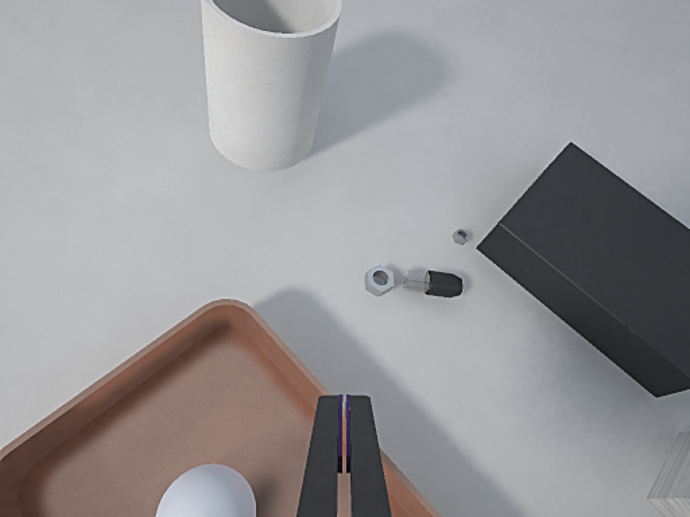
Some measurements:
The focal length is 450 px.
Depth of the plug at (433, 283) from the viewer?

approximately 27.5 centimeters

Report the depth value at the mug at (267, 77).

approximately 23.8 centimeters

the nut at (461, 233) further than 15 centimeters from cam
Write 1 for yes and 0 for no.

1

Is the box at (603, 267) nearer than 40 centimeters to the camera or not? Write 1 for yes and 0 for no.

1

